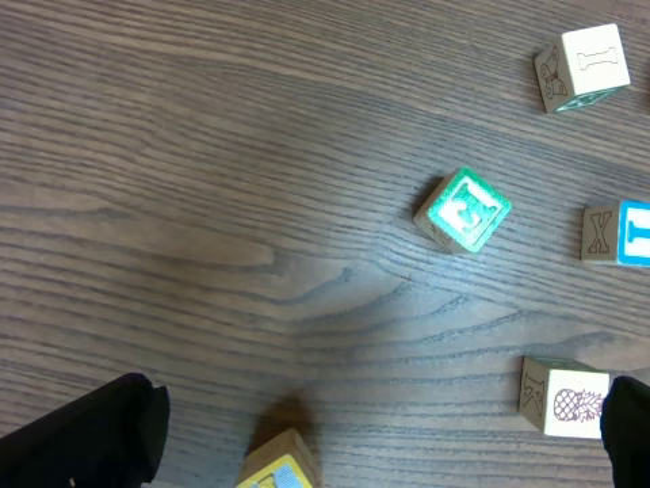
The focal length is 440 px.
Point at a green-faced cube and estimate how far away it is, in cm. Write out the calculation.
Pixel: (465, 210)
Opposite edges: (435, 190), (490, 236)
Span in pixels = √((490 − 435)² + (236 − 190)²) = 72 px
Actual span ≈ 3.3 cm
Depth = focal length × actual span / span in pixels = 440 × 3.3 / 72 = 20.2 cm
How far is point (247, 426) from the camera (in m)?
0.22
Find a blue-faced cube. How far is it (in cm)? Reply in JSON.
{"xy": [646, 233], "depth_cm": 21.0}
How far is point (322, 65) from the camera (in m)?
0.23
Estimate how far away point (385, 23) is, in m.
0.23
